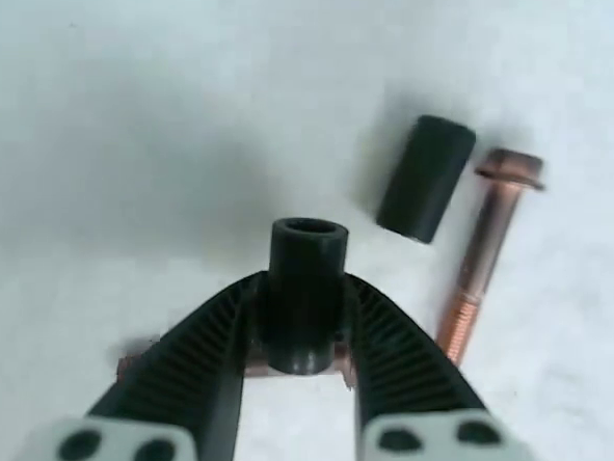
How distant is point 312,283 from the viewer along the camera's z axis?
116 millimetres

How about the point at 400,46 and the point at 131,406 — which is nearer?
the point at 131,406

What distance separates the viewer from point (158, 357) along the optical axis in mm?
99

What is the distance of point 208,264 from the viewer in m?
0.135

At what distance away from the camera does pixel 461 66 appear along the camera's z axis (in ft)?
0.446

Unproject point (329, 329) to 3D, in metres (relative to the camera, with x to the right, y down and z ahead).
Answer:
(0.006, 0.026, 0.121)

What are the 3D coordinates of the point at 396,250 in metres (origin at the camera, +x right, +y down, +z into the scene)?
(0.028, 0.006, 0.144)

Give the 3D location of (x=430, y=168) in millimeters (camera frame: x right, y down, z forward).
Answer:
(34, -17, 126)

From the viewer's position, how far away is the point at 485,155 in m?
0.143

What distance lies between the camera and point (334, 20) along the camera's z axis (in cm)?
12.7

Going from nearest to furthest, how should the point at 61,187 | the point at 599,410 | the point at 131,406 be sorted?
the point at 131,406
the point at 61,187
the point at 599,410

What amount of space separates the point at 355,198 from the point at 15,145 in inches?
3.58

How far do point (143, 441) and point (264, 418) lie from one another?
0.258ft

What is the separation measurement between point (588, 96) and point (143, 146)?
13.4 cm

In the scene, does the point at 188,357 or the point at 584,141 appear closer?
the point at 188,357

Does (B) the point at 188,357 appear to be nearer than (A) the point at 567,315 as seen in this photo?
Yes

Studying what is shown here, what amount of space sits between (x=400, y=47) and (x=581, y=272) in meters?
0.098

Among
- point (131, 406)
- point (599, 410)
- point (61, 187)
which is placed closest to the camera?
point (131, 406)

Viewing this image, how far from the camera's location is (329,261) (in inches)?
4.54

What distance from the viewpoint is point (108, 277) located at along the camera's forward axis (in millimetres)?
130

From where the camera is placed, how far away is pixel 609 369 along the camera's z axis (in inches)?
6.67

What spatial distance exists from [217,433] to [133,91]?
86 mm

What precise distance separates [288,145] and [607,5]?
0.107 m
